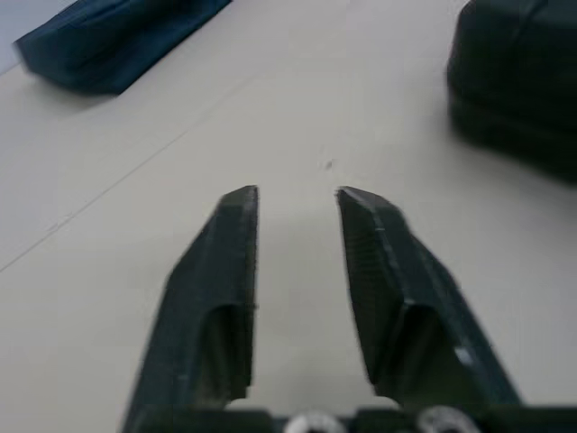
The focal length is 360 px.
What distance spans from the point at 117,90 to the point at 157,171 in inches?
6.34

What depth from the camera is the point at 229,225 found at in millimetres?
70

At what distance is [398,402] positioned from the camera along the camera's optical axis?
0.223ft

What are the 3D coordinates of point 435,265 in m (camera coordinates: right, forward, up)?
(0.026, 0.064, -0.009)

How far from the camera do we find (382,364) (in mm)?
67

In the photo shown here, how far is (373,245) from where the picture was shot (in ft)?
0.22

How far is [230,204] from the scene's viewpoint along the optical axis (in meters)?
0.08

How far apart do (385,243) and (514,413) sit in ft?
0.10

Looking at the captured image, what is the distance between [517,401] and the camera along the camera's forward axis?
0.06 meters

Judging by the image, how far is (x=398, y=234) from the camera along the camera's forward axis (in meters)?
0.07

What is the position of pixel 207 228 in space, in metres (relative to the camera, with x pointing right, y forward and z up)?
(-0.016, 0.071, -0.002)

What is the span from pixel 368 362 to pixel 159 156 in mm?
259

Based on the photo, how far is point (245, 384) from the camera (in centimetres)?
7.1

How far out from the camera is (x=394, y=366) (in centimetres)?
6.6

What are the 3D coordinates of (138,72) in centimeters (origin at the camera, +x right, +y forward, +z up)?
(-15.9, 36.9, 15.1)
